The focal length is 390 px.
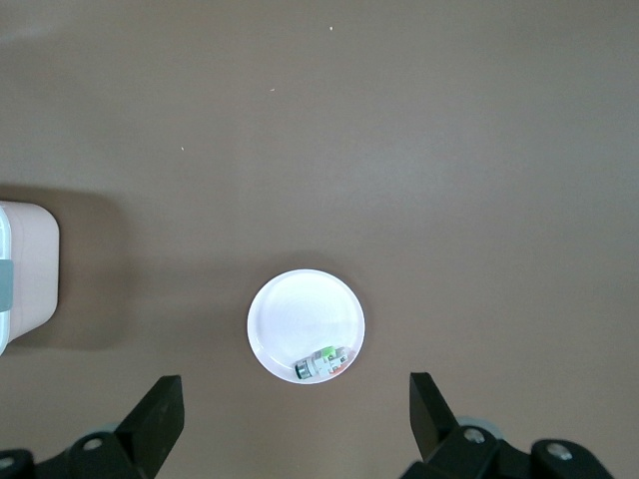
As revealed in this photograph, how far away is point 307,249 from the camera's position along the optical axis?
0.613 metres

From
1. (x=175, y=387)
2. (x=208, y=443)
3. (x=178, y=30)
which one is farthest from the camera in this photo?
(x=208, y=443)

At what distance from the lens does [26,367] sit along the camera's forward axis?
63.0 centimetres

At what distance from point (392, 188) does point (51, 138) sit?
54.2 cm

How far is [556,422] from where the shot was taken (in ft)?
2.073

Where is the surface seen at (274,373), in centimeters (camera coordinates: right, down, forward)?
(-7.5, 20.9, 60.8)

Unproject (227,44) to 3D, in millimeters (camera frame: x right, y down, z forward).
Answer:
(-145, -302, 588)

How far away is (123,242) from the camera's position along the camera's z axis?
24.17 inches

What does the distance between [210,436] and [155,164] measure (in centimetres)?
45.4

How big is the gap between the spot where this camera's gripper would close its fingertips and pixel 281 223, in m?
0.458

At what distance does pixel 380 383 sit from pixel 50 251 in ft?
1.817

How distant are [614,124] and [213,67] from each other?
2.056 ft

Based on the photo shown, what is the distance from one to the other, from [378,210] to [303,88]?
22.1cm

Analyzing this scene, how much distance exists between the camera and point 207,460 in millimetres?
641

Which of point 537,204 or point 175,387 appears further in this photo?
point 537,204

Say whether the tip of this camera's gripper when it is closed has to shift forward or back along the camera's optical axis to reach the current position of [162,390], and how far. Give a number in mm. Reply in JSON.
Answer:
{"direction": "back", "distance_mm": 28}

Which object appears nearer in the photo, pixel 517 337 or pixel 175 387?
pixel 175 387

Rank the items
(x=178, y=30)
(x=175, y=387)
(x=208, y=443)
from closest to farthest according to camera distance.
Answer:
(x=175, y=387), (x=178, y=30), (x=208, y=443)

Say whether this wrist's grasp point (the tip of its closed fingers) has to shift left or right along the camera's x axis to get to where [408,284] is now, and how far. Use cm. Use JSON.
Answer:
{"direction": "right", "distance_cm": 15.0}

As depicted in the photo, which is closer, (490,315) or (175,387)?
(175,387)

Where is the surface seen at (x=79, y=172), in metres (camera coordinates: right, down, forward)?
(-0.383, -0.109, 0.605)

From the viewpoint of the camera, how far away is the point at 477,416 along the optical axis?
0.632 meters

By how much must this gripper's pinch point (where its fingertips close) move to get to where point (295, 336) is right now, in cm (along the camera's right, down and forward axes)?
(-3.2, 9.4, 45.8)

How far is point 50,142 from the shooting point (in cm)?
60.1

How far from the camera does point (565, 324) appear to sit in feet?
2.030

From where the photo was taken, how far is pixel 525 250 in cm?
61.0

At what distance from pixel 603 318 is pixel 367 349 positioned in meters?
0.383
